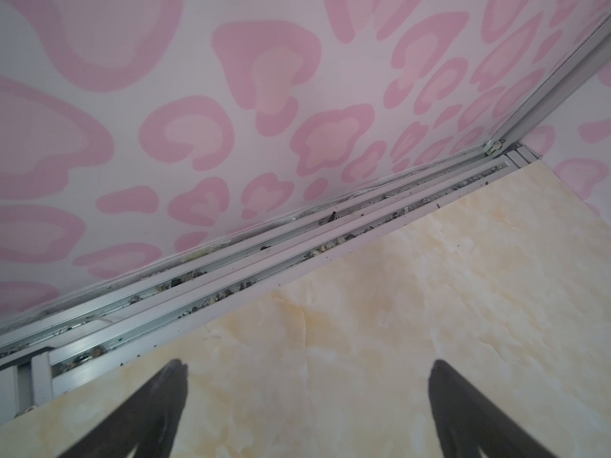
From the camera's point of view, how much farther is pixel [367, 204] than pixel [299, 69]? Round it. Roughly 6 in.
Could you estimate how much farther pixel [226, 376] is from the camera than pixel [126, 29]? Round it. 3 in behind.
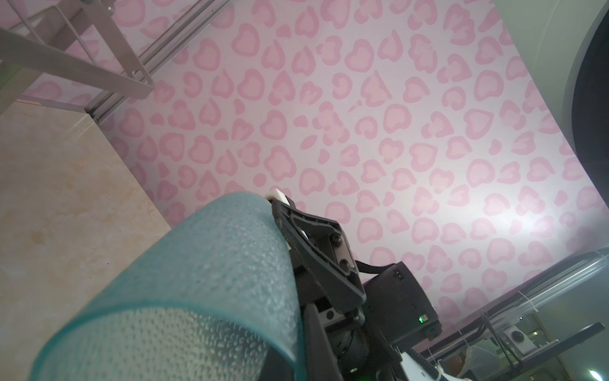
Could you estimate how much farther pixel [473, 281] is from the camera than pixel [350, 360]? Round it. 17 in behind.
